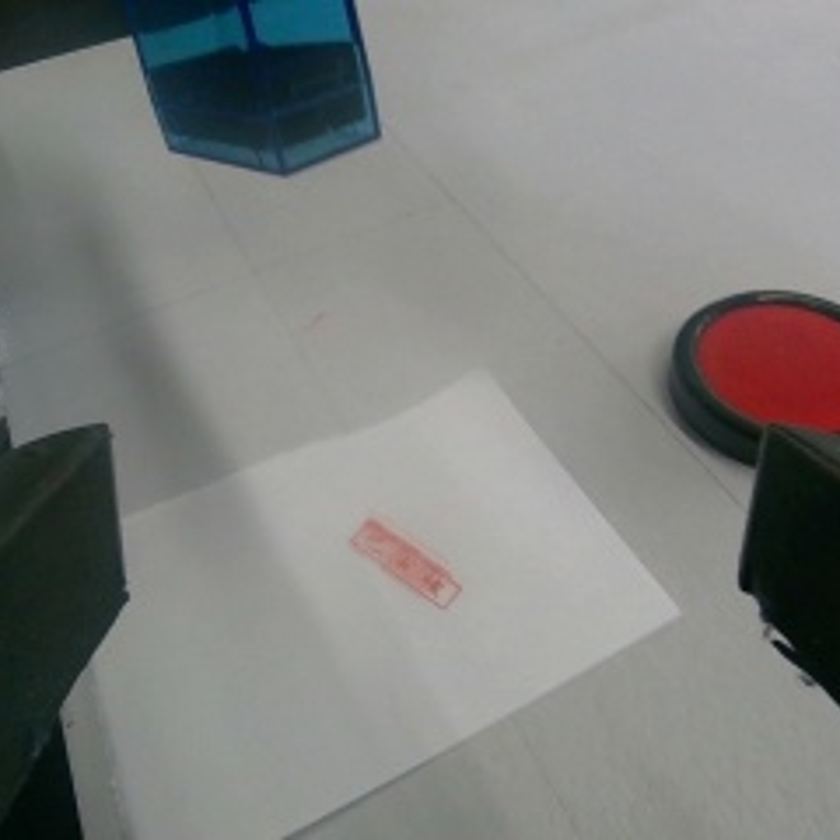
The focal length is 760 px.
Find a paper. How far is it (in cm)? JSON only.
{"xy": [397, 579], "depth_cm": 21.9}
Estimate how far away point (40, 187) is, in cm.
36.6
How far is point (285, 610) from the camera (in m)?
0.216
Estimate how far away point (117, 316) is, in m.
0.303
